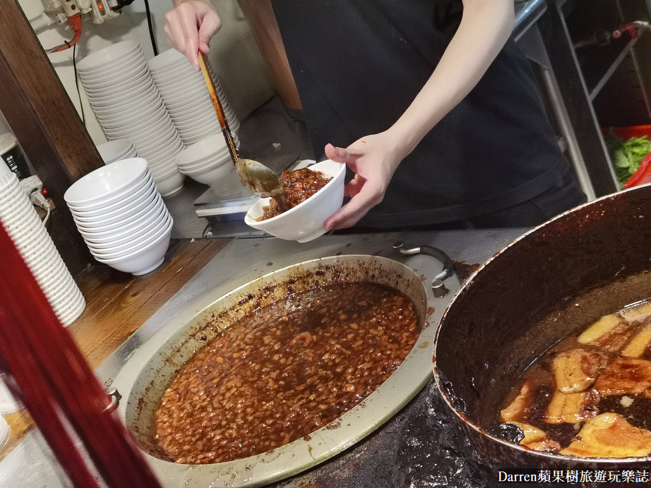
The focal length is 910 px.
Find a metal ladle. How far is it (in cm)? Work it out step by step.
Location: (243, 165)
Opposite edges: (198, 53), (280, 211)
Size in the image = sqrt((280 - 198)**2 + (211 - 53)**2) = 178 px
Real size ~ 22.3 cm
Depth = focal length * real size / size in the image = 910 * 22.3 / 178 = 114.0 cm
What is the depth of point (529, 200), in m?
1.28
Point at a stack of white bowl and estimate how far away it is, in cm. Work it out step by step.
Location: (133, 108)
Opposite edges: (99, 50), (178, 189)
Size in the image = sqrt((178 - 99)**2 + (189 - 50)**2) = 160 px
Real size ~ 30.2 cm
Depth = focal length * real size / size in the image = 910 * 30.2 / 160 = 171.8 cm
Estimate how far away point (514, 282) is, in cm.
91.0
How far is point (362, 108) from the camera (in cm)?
132.9
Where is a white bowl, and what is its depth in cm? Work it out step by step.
Location: (305, 210)
Opposite edges: (267, 232), (343, 183)
Size in the image = sqrt((343 - 267)**2 + (232 - 183)**2) = 90 px
Real size ~ 10.7 cm
Depth = focal length * real size / size in the image = 910 * 10.7 / 90 = 108.2 cm
